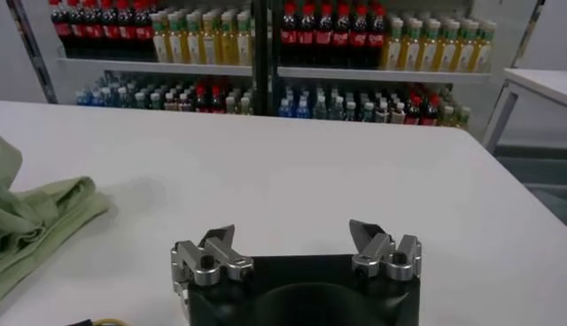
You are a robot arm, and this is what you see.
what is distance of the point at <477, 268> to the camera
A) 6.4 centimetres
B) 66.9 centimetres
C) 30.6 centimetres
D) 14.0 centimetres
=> C) 30.6 centimetres
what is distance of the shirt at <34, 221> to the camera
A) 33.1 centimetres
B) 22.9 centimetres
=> A) 33.1 centimetres
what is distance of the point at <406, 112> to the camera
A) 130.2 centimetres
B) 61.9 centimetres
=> A) 130.2 centimetres
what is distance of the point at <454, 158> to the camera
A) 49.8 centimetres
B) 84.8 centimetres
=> A) 49.8 centimetres
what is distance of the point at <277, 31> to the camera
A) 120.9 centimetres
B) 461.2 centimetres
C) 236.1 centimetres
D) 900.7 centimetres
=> A) 120.9 centimetres
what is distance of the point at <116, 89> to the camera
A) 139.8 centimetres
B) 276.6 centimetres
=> A) 139.8 centimetres
